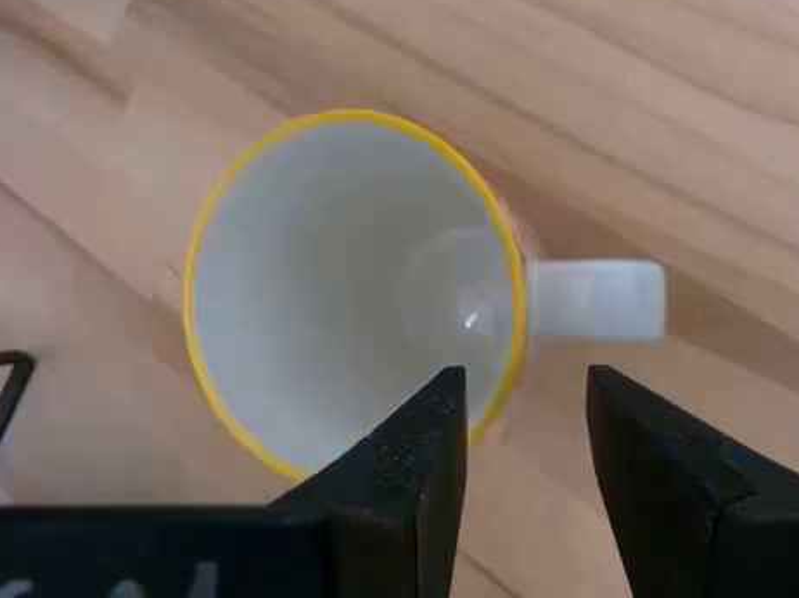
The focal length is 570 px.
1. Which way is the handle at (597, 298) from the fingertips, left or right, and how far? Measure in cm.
right: 1.6 centimeters
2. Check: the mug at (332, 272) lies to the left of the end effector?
yes
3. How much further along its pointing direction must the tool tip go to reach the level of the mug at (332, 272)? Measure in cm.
around 7.5 centimeters
